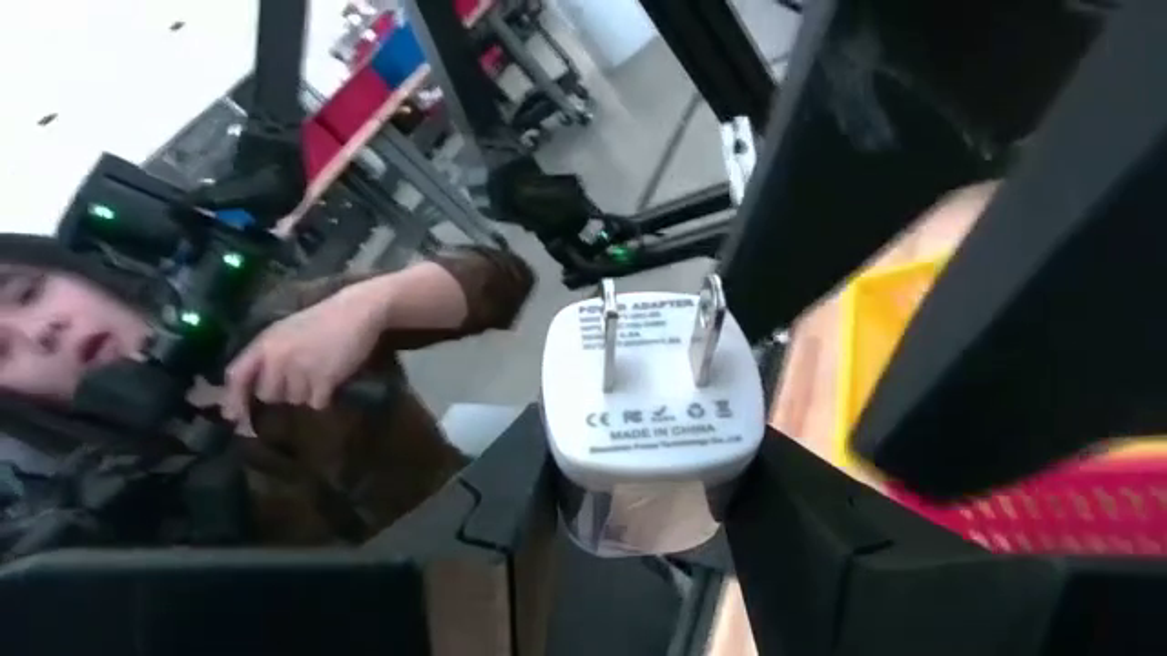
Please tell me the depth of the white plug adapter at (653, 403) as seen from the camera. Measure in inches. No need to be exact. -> 3 inches
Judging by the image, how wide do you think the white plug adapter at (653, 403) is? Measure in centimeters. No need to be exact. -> 3 centimeters
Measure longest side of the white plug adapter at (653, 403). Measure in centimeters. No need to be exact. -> 4 centimeters
